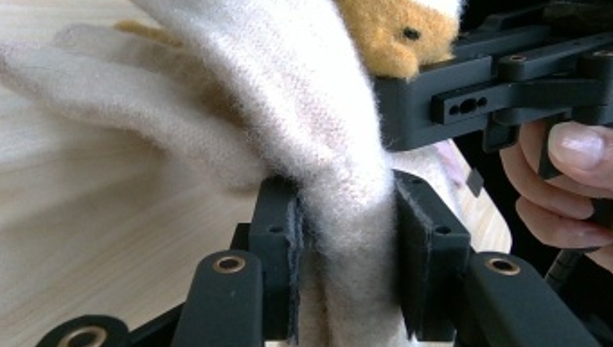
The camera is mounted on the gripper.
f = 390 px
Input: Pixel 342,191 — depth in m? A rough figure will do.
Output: 0.09 metres.
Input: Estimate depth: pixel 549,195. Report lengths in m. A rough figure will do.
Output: 0.17 metres.
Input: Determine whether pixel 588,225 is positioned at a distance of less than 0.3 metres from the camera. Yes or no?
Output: Yes.
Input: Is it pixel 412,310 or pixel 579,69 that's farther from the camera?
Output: Pixel 579,69.
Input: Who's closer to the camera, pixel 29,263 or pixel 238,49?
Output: Pixel 238,49.
